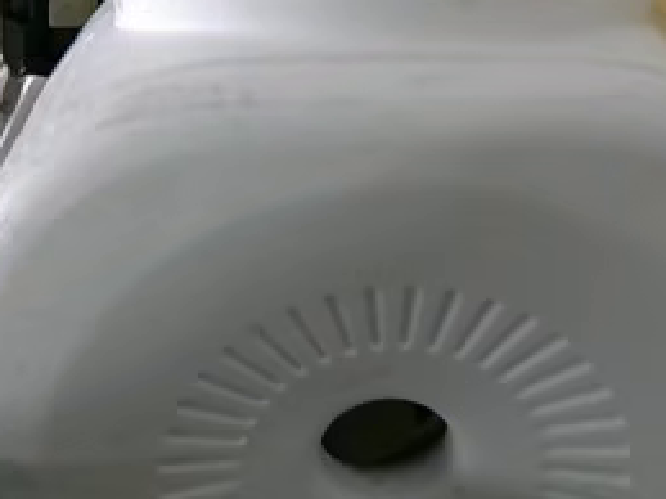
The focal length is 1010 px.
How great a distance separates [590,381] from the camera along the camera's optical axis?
0.216 feet

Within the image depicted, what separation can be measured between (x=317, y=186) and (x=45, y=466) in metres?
0.025

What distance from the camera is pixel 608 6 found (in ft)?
0.207

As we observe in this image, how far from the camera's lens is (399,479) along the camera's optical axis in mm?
72

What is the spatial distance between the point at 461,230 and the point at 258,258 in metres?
0.012

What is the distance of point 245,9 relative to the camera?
0.199 feet

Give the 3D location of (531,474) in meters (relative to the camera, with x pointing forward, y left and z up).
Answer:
(0.069, -0.013, -0.015)

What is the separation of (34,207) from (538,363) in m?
0.033

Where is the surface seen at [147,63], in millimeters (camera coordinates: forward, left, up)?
(62, 12, 12)

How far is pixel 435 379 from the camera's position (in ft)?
0.216

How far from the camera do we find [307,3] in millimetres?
60

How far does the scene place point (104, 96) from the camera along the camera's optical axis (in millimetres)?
61

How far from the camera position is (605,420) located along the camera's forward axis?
0.220ft

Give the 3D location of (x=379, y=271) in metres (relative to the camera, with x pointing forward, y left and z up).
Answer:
(0.061, -0.003, -0.001)

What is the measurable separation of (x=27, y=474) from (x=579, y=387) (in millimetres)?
35

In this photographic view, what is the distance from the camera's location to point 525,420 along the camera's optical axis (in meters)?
0.067

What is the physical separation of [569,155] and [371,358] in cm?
1.8
